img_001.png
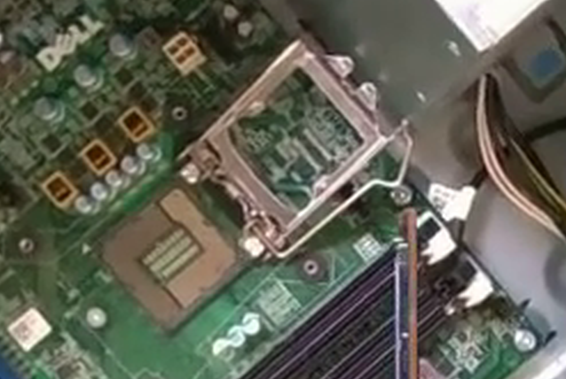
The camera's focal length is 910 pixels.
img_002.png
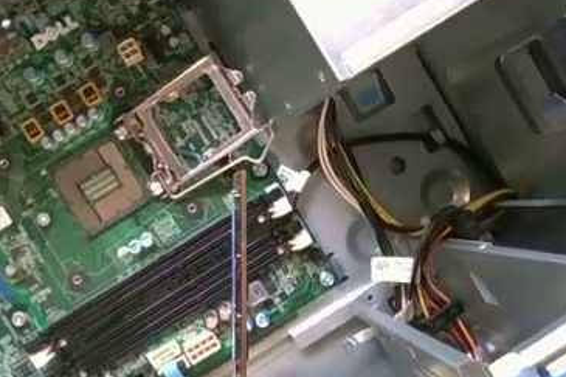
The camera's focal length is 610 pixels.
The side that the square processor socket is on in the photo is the left.
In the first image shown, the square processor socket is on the left.
